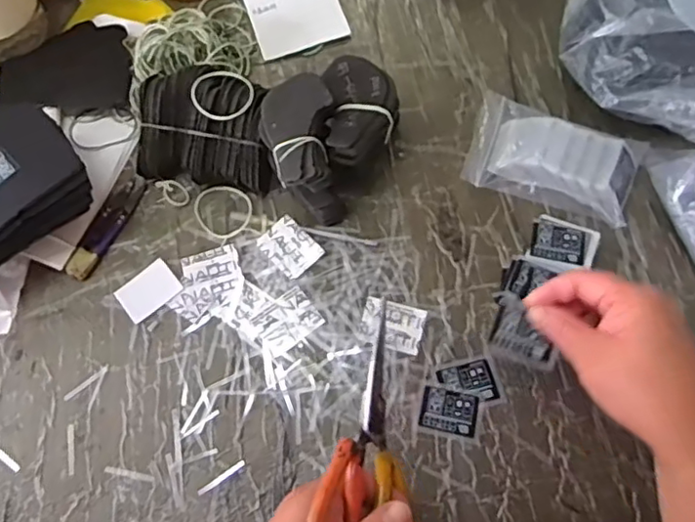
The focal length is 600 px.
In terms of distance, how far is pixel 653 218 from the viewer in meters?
0.500

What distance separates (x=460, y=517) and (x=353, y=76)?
343 millimetres

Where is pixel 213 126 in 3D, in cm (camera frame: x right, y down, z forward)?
(-11.3, -11.2, 49.5)

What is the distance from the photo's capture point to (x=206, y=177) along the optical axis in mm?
503

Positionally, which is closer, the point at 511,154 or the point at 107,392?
the point at 107,392

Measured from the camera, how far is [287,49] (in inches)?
22.79

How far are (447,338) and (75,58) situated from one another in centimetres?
42.8

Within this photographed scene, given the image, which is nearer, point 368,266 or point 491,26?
point 368,266

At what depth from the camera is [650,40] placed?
491 mm

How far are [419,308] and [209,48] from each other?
0.999ft

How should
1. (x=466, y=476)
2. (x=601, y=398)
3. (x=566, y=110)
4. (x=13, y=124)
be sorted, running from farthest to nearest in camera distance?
1. (x=566, y=110)
2. (x=13, y=124)
3. (x=466, y=476)
4. (x=601, y=398)

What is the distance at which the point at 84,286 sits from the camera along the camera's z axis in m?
0.491

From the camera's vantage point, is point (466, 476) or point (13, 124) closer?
point (466, 476)

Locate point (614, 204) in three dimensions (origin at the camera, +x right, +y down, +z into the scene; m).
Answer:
(0.212, -0.045, 0.488)

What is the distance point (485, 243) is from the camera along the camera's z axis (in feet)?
1.630

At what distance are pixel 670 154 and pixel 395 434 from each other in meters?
0.331

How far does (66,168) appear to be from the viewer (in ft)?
1.520

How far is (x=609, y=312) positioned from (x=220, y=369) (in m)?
0.278

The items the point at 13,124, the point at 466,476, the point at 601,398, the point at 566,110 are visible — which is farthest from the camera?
the point at 566,110

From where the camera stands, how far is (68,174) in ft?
1.522

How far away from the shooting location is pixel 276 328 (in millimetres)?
470

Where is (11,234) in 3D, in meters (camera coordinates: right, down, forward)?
(-0.260, -0.021, 0.449)

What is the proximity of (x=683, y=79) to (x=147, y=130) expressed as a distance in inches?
17.02
